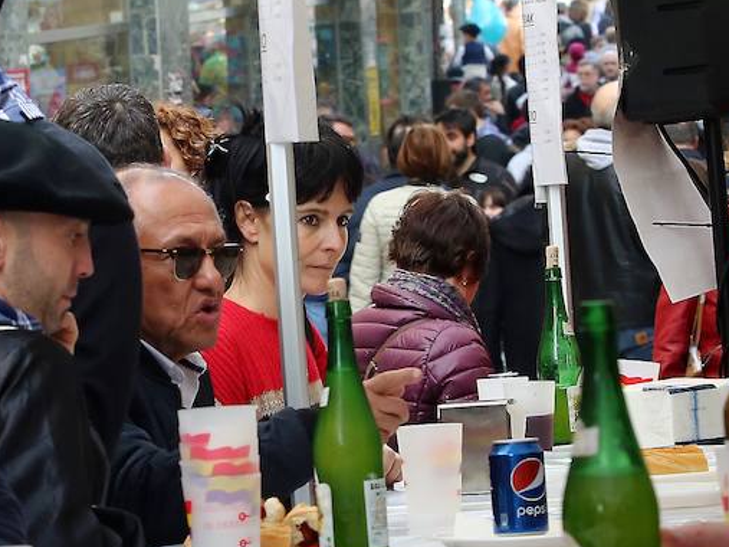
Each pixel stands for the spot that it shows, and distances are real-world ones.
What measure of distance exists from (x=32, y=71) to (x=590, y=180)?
8.89 metres

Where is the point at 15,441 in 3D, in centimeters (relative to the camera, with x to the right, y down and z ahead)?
(-47, 23, 338)

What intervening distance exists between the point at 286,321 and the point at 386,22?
2001cm

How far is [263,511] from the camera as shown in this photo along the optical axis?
4.05 metres

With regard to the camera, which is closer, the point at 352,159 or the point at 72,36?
the point at 352,159

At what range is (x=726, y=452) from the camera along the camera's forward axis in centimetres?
302

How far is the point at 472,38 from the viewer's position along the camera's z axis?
1025 inches

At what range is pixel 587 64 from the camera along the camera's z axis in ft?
83.4

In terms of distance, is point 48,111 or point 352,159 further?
point 48,111

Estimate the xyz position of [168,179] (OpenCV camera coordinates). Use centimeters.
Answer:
(-39, -19, 495)

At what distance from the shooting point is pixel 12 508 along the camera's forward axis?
3234 mm

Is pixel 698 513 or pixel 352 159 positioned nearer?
pixel 698 513

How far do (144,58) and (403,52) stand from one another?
5647mm

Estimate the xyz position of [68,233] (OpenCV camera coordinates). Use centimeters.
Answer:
(-43, -6, 359)

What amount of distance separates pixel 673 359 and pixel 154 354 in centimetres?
313

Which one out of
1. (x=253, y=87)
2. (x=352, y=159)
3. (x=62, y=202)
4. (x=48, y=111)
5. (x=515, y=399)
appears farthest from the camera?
(x=253, y=87)

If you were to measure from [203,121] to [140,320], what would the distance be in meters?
2.69

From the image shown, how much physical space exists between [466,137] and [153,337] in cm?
979

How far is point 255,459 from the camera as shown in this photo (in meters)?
3.51

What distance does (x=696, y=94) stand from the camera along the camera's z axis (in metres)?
6.27

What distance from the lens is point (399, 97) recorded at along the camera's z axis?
24.6 m

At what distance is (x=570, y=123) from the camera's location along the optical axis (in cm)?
1494

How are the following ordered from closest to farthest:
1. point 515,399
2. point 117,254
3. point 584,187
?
1. point 117,254
2. point 515,399
3. point 584,187
